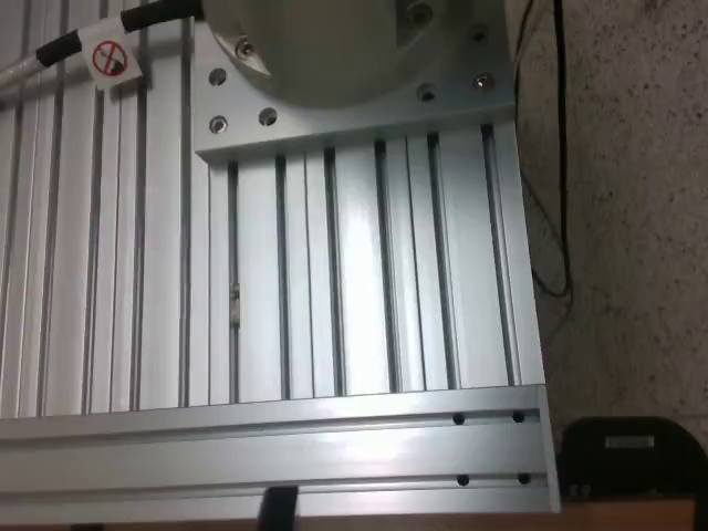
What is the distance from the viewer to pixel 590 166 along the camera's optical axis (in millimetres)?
1123

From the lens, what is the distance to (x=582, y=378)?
1058 millimetres

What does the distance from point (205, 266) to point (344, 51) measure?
0.144 metres

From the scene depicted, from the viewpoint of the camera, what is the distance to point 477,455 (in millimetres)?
330

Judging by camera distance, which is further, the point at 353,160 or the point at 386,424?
the point at 353,160

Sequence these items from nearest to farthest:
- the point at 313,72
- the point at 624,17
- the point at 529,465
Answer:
1. the point at 529,465
2. the point at 313,72
3. the point at 624,17

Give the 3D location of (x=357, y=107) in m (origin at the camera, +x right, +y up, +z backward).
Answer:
(0.003, 0.089, -0.379)

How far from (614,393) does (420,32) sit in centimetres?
83.9

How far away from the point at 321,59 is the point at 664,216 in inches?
34.68

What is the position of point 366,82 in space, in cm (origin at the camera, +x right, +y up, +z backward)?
(0.8, 10.1, -36.9)

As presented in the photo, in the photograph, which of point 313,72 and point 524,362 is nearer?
point 524,362

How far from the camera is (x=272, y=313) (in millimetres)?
374

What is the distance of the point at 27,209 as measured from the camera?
438mm

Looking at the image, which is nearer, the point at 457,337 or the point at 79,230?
the point at 457,337

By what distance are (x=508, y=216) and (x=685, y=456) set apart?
0.502 meters

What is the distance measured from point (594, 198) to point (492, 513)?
2.894 ft

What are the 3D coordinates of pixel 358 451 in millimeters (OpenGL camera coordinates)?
(3, -93, -343)

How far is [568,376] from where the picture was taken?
106.4 centimetres

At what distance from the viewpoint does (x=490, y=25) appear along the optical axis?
366 millimetres

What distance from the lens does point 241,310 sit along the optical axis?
379mm

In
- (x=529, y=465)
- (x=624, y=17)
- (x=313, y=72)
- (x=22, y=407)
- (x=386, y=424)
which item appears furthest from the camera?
(x=624, y=17)

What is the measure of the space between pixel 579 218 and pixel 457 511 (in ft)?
2.856

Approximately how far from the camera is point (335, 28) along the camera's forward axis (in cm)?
33.8
